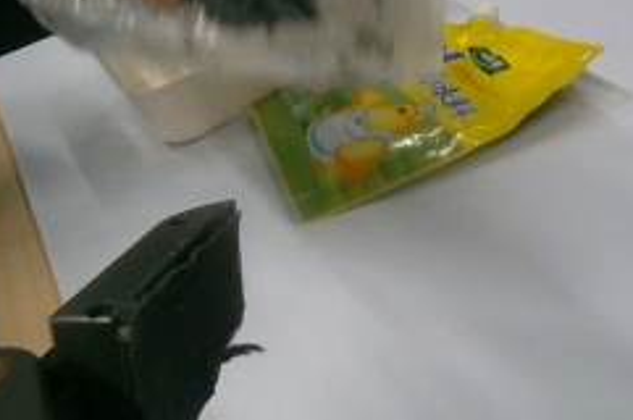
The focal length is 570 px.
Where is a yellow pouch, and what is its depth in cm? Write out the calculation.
Pixel: (355, 137)
Edges: (280, 163), (565, 41)
Apparent span = sqrt((565 - 280)^2 + (163 - 41)^2) = 310 px
True span: about 19.5 cm
Distance from the camera = focal length * true span / apparent span = 570 * 19.5 / 310 = 35.9 cm
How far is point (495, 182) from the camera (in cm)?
31.1
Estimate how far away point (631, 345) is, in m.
0.23
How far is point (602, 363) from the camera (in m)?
0.23
